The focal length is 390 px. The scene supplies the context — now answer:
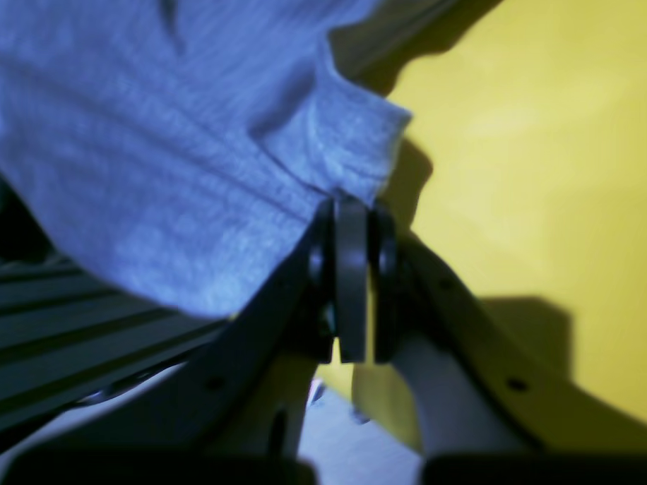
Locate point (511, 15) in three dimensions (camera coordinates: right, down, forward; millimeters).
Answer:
(64, -77, 125)

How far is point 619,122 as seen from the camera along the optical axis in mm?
116

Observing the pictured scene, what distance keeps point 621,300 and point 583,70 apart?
0.077 metres

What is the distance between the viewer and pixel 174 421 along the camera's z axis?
0.053 metres

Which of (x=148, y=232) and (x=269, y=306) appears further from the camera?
(x=148, y=232)

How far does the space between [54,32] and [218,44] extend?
0.310 ft

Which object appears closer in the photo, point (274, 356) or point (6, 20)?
point (274, 356)

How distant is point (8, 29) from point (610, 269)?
0.972ft

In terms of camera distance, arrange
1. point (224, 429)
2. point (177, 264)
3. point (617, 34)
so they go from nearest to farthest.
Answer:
point (224, 429) < point (617, 34) < point (177, 264)

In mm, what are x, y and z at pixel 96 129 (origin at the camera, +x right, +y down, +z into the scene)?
(-109, -55, 198)

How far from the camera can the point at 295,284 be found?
3.37 inches

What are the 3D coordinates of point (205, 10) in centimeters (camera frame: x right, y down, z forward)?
(-4.9, -9.8, 16.8)

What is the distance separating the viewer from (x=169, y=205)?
0.179 meters

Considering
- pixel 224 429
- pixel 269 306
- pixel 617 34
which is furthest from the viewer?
pixel 617 34

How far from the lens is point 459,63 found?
13.2cm

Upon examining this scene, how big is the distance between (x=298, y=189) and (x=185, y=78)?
0.082 meters

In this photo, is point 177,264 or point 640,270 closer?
point 640,270

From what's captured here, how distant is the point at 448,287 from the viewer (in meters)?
0.080

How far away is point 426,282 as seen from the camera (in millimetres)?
82

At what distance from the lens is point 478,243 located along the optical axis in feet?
0.442

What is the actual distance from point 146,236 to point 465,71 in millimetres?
154

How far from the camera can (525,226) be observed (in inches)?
5.05

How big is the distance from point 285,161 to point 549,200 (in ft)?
0.313
